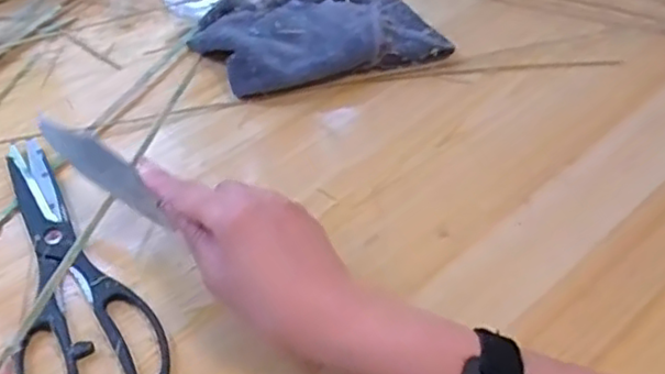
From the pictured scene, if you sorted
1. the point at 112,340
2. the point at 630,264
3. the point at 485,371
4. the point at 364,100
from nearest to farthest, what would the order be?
1. the point at 485,371
2. the point at 112,340
3. the point at 630,264
4. the point at 364,100

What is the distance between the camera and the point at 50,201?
1.521 ft

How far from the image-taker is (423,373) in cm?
35.5

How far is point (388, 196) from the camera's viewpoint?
508 mm

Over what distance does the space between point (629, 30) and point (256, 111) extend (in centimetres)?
33.8

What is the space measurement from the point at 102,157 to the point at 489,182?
273mm

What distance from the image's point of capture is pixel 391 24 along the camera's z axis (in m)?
0.61

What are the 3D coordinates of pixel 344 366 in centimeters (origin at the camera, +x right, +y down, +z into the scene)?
(0.6, 9.0, 36.5)

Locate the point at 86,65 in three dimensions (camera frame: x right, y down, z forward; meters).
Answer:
(-0.196, -0.097, 0.560)

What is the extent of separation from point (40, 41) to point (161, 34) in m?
0.10

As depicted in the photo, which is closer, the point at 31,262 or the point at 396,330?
the point at 396,330

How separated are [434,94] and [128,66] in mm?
242

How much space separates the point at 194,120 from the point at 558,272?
27.4 cm

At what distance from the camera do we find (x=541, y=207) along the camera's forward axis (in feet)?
1.66

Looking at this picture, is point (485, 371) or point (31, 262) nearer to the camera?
point (485, 371)

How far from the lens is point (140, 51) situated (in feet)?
1.88

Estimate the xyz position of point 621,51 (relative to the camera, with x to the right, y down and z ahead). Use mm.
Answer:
(242, -114, 633)

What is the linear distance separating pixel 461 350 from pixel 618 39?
0.39m

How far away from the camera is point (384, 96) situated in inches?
22.16

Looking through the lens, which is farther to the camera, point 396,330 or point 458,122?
point 458,122

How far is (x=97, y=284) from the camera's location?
430 mm

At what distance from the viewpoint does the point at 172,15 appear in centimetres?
60.0

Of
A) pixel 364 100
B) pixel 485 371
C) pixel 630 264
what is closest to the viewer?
pixel 485 371
